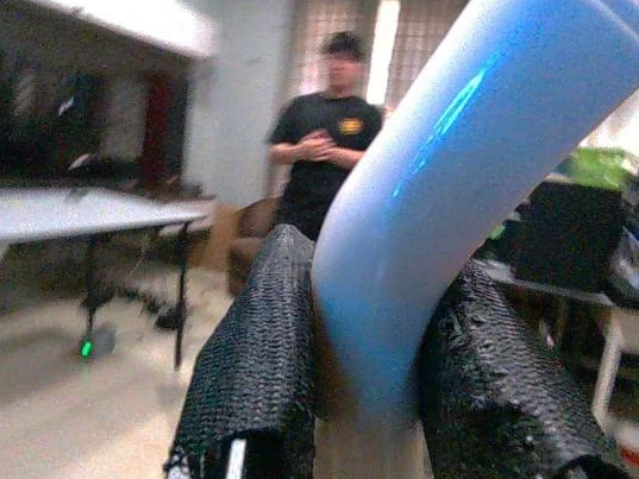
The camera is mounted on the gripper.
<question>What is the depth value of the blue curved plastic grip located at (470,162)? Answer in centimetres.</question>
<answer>6.6cm.</answer>
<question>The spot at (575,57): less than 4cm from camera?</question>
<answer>No.</answer>
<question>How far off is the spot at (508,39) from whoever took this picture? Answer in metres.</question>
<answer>0.064m.</answer>
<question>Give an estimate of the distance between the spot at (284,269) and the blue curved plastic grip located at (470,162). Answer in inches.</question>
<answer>1.3in.</answer>
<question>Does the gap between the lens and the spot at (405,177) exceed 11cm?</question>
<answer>No.</answer>
